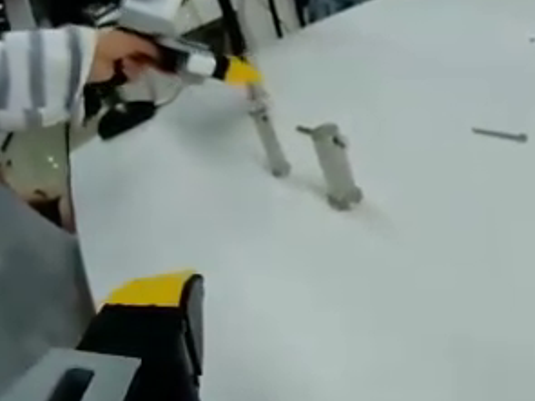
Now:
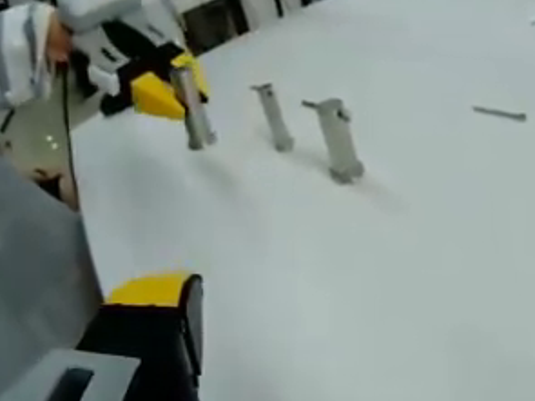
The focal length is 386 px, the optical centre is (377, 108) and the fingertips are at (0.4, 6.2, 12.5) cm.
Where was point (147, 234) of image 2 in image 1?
[144, 255]
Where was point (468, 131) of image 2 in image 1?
[467, 153]
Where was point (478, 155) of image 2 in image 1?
[477, 177]
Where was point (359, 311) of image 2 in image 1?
[358, 336]
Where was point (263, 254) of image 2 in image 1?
[260, 279]
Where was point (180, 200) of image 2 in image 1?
[177, 222]
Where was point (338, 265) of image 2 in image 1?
[336, 292]
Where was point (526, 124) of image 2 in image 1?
[526, 144]
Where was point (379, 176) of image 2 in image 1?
[378, 201]
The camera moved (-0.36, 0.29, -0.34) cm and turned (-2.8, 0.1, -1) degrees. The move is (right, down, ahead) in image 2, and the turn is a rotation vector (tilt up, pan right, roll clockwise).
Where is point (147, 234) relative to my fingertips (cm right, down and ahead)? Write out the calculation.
Same point in image 1: (144, 255)
Lens distortion: too large to triangulate
Depth by eye ≈ 26.9 cm
Right of the camera ≈ -19.3 cm
Down from the camera ≈ 10.6 cm
From the fingertips = (right, down, depth) − fingertips = (-19.3, 10.6, 26.9) − (0.4, 6.2, 12.5) = (-19.7, 4.4, 14.4) cm
Between the fingers? no
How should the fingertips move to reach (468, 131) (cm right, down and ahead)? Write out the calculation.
Same point in image 1: (467, 153)
Lens distortion: small
Corrected for the turn = (467, 153) rotated by (2.8, -0.1, 1) degrees = (465, 136)
Shift in y = 136 − 131 = 5 px, too small to triangulate
Depth by eye ≈ 32.4 cm
Right of the camera ≈ 7.8 cm
Down from the camera ≈ 2.0 cm
From the fingertips = (right, down, depth) − fingertips = (7.8, 2.0, 32.4) − (0.4, 6.2, 12.5) = (7.4, -4.2, 19.9) cm
Between the fingers? no
